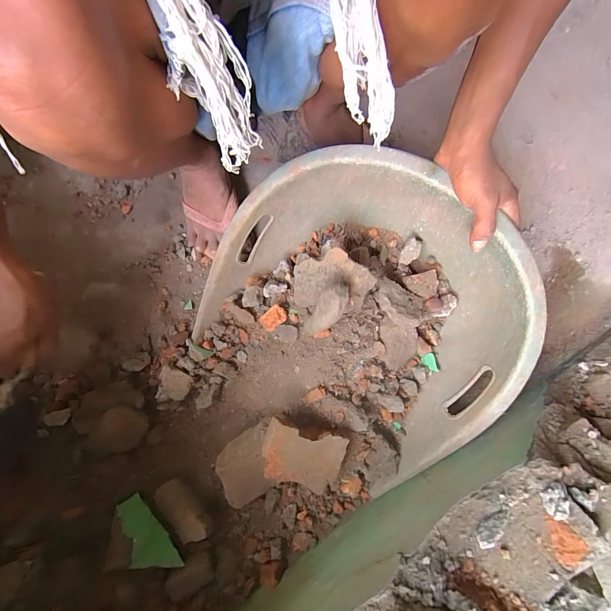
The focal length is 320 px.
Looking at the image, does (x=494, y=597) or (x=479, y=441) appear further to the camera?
(x=479, y=441)

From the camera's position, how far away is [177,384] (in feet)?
1.57

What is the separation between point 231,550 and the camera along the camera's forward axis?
448 mm

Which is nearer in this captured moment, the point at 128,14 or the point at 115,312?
the point at 128,14

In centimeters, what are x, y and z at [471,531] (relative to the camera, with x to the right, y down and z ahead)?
(17.7, 24.0, 34.0)

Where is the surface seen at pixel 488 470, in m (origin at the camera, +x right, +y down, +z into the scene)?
(0.217, 0.196, 0.380)

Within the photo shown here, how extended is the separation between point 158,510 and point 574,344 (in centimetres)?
67.1

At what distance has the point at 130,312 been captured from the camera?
532 millimetres

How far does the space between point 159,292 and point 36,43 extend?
415 millimetres

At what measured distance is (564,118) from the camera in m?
0.59

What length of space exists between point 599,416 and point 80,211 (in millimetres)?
874

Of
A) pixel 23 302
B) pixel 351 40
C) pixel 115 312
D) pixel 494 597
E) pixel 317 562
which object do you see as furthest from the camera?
pixel 115 312

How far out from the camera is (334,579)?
0.37 meters

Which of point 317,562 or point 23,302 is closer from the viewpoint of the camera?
point 23,302

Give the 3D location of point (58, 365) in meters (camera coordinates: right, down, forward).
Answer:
(-0.398, 0.097, 0.514)

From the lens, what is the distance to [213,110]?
0.24m

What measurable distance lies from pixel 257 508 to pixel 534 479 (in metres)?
0.35

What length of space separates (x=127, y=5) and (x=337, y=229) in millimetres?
368

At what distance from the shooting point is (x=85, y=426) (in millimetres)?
457

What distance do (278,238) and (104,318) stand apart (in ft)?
1.05

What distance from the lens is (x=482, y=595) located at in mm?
319

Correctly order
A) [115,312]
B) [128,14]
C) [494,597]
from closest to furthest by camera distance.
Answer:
[128,14] < [494,597] < [115,312]

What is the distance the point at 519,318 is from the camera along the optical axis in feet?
1.25
